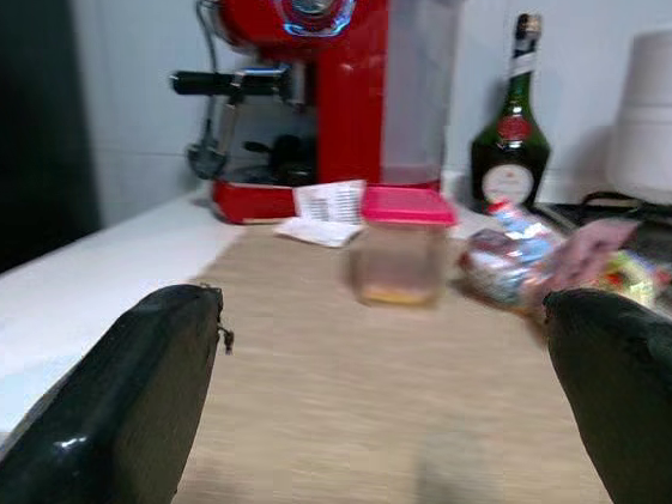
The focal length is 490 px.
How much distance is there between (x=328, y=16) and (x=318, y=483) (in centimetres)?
39.9

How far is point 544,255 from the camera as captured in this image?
288 millimetres

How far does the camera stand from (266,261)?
1.275ft

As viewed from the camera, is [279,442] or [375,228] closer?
[279,442]

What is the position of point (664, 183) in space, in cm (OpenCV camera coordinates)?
(31.5, -6.6, 45.3)

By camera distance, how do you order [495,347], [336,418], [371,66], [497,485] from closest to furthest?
[497,485] < [336,418] < [495,347] < [371,66]

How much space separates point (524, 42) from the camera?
1.794ft

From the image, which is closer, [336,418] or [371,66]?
[336,418]

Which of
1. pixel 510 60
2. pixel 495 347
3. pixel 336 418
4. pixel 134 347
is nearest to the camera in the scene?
pixel 134 347

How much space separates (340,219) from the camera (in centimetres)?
47.8

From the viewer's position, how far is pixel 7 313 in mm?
288

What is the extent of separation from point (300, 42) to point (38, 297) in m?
0.308

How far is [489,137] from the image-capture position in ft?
1.887

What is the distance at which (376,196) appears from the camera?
32.7cm

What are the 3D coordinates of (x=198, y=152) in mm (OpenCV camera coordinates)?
(-151, -109, 532)

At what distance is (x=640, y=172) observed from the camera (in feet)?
1.558

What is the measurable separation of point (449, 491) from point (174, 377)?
13.2cm

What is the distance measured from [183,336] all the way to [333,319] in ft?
0.703

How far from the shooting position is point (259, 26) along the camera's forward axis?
45.1 centimetres

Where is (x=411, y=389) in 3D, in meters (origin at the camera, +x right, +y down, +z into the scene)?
(0.035, 0.064, 0.222)

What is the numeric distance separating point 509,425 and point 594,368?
0.430ft

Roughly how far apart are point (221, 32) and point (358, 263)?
12.38 inches

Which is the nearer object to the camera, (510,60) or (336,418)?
(336,418)
